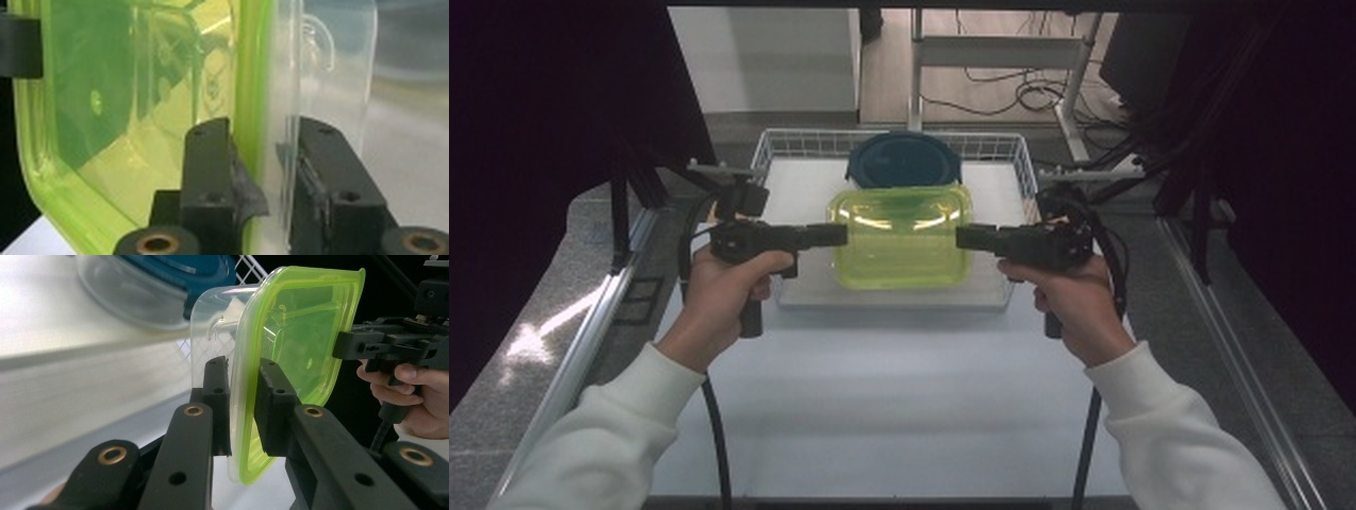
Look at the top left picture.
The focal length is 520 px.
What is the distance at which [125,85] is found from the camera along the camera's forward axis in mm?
196

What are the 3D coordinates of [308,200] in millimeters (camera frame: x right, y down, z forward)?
(14, 12, 87)

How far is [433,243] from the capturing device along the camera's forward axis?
71 mm

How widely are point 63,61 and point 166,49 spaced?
2.10 inches

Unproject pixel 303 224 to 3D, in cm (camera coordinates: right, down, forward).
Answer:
(1.3, 1.6, 8.7)

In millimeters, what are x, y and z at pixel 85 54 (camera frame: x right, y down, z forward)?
(-54, -29, 203)

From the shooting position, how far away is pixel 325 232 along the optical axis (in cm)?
7.6

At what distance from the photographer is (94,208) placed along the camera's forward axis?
220 millimetres

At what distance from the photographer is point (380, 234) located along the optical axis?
0.075m

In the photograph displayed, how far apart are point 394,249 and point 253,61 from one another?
4.1 centimetres

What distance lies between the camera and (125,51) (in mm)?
192

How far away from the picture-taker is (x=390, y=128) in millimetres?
468

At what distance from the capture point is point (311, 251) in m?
0.082

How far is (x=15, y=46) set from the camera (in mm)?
202
